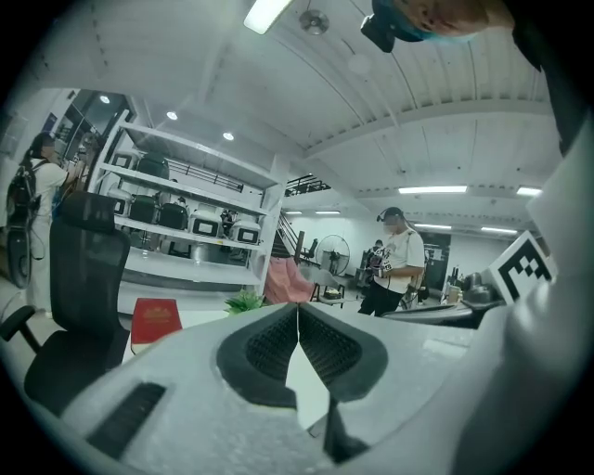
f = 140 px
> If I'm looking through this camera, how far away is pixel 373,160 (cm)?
Roughly 228.5 centimeters from the viewpoint.
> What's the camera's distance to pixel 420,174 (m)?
Maybe 2.095 meters.
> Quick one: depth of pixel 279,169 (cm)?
It's roughly 226.5 centimeters from the lens.
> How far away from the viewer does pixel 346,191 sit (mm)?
The camera is 3524 millimeters from pixel 346,191.
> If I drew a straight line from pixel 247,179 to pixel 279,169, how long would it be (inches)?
About 27.9 inches.
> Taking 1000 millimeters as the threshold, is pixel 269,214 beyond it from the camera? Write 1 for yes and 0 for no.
1
